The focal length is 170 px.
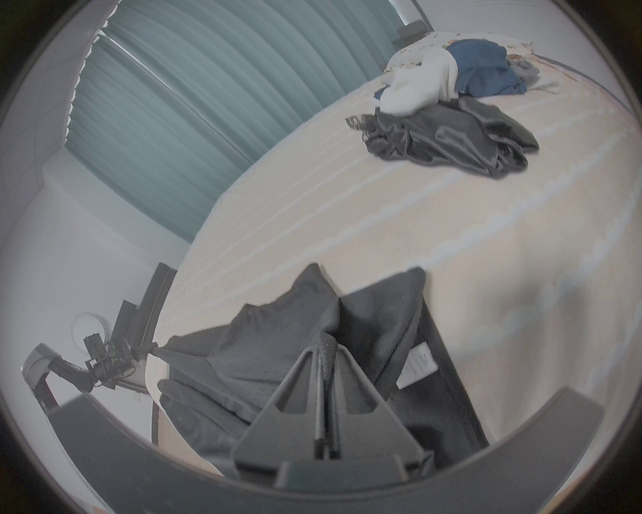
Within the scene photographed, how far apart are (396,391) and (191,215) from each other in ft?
7.943

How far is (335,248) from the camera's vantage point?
8.12 inches

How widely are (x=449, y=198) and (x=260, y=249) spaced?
30.6 centimetres

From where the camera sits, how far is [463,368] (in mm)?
81

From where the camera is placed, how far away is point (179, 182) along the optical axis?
1434mm

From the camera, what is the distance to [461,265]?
0.374ft

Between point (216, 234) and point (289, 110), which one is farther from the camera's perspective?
point (289, 110)

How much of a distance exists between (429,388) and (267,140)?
169.5cm

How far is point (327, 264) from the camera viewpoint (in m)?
0.201

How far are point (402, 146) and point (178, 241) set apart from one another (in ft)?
9.226

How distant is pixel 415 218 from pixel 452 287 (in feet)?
0.262

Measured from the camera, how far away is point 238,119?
110.0 centimetres

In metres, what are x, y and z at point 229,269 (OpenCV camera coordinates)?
(-0.207, 0.028, 0.369)

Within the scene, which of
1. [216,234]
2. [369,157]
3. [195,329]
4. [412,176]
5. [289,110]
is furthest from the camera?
[289,110]

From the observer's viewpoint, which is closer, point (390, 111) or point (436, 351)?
point (436, 351)

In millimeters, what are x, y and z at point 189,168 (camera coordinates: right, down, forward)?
(-1305, -881, 1345)

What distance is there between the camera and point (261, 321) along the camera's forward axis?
189 mm

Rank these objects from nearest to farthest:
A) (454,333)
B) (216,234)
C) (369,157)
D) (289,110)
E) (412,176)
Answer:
(454,333), (412,176), (369,157), (216,234), (289,110)

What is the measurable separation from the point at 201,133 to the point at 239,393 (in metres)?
1.832

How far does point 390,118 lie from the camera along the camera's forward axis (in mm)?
200

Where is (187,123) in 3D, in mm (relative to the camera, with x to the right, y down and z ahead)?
(-1150, -1153, 1015)

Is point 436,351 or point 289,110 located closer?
point 436,351

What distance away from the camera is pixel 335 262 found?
0.195 meters
